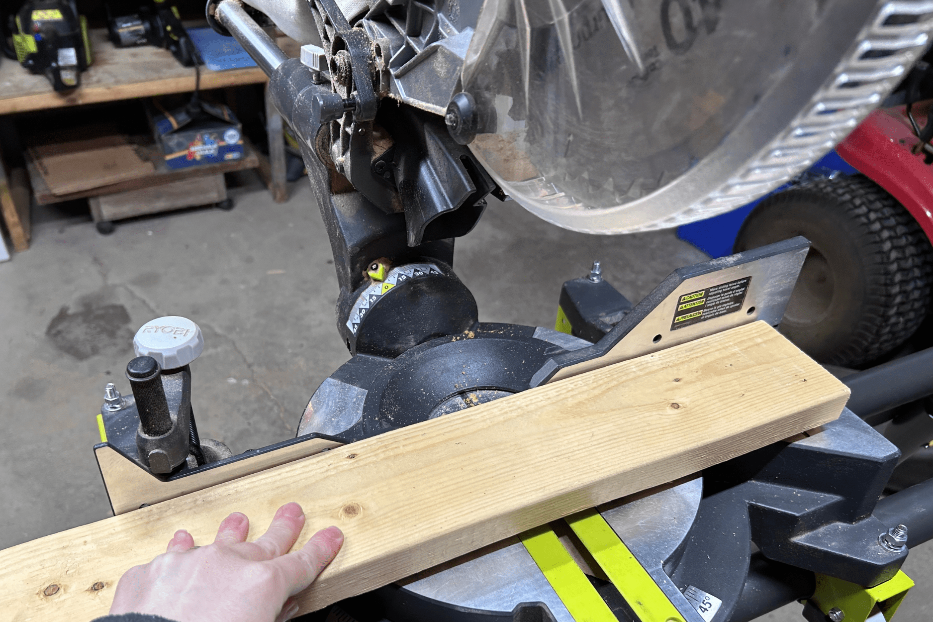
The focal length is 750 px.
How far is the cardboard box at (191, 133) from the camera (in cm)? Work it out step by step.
Edge pixels: (155, 139), (241, 125)
Actual size ~ 33.3 cm
Size in the image = sqrt((241 - 155)**2 + (139 - 125)**2) = 87 px
Depth = focal length * actual size / size in the image = 750 * 33.3 / 87 = 287.1 cm
